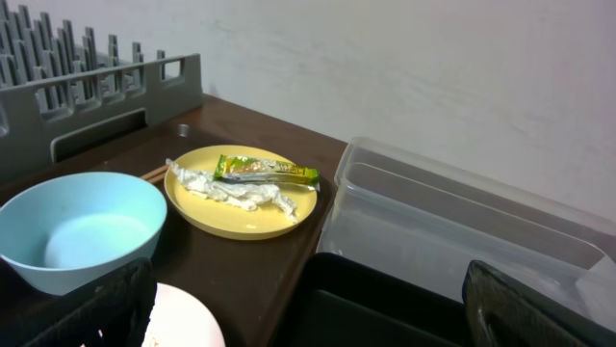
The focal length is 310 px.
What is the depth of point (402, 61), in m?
0.54
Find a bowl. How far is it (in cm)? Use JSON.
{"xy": [82, 222], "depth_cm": 28.6}
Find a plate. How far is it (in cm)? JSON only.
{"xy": [234, 223], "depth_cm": 34.8}
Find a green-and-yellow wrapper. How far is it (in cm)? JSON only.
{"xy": [238, 169], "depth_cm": 39.0}
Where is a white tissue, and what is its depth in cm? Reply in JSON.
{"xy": [244, 197], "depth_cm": 38.9}
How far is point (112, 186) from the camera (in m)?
0.29
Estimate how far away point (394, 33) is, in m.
0.53
